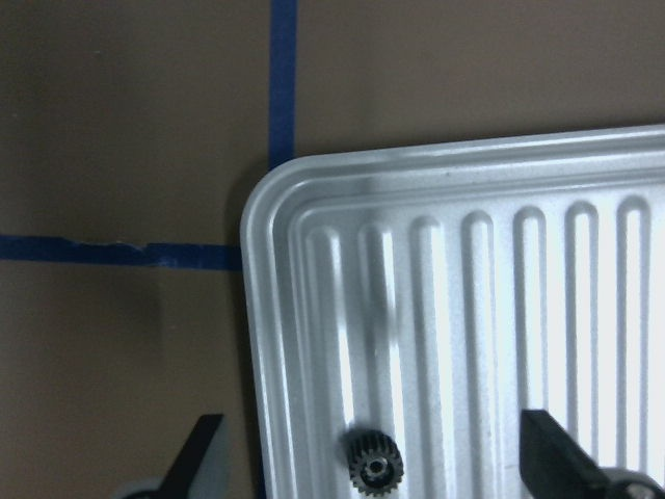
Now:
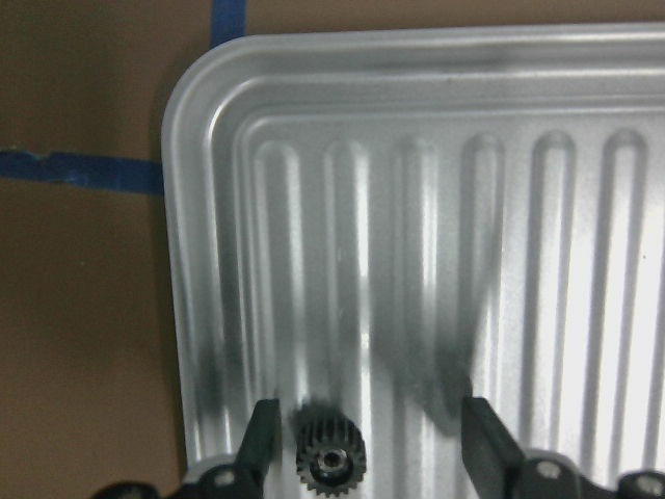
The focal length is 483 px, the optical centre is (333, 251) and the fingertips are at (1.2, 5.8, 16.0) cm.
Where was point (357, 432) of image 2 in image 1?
[394, 444]
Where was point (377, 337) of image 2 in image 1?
[406, 369]
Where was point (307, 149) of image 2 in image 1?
[344, 230]
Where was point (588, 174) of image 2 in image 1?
[556, 235]
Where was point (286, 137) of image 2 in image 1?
[329, 223]
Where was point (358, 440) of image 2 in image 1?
[396, 450]
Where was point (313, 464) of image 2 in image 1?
[362, 471]
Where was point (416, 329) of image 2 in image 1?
[435, 360]
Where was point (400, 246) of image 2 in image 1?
[419, 298]
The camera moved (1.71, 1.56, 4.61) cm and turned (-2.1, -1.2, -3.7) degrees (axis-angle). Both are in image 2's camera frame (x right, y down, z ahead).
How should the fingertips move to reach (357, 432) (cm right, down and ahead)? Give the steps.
In image 1: (394, 444)
Lens distortion: small
Corrected for the turn = (394, 444) rotated by (2.1, 1.2, 3.7) degrees = (391, 428)
Disparity in x = 391 - 357 = 34 px
Pixels from centre = 391 - 333 = 58 px
Depth = (focal length * move right - pixels from centre * move ahead) / disparity = (483 * 1.71 - 58 * 4.61) / 34 = (825.93 - 267.38) / 34 = 558.55 / 34 = 16.4 cm
Right of the camera = (x - centre x) * depth / focal length = (357 - 333) * 16.4 / 483 = 0.8 cm
Down from the camera = (y - centre y) * depth / focal length = (432 - 251) * 16.4 / 483 = 6.1 cm
Offset = (right, down, depth) - fingertips = (0.8, 6.1, 16.4) - (1.2, 5.8, 16.0) = (-0.4, 0.3, 0.4) cm
If I closed now, would that point be between the fingertips? yes
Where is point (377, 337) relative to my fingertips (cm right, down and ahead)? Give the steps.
In image 1: (406, 369)
Lens distortion: small
Corrected for the turn = (406, 369) rotated by (2.1, 1.2, 3.7) degrees = (409, 356)
Disparity in x = 409 - 377 = 32 px
Pixels from centre = 409 - 333 = 76 px
Depth = (focal length * move right - pixels from centre * move ahead) / disparity = (483 * 1.71 - 76 * 4.61) / 32 = (825.93 - 350.36) / 32 = 475.57 / 32 = 14.9 cm
Right of the camera = (x - centre x) * depth / focal length = (377 - 333) * 14.9 / 483 = 1.4 cm
Down from the camera = (y - centre y) * depth / focal length = (337 - 251) * 14.9 / 483 = 2.7 cm
Offset = (right, down, depth) - fingertips = (1.4, 2.7, 14.9) - (1.2, 5.8, 16.0) = (0.2, -3.1, -1.1) cm
If I closed now, would that point be between the fingertips? no
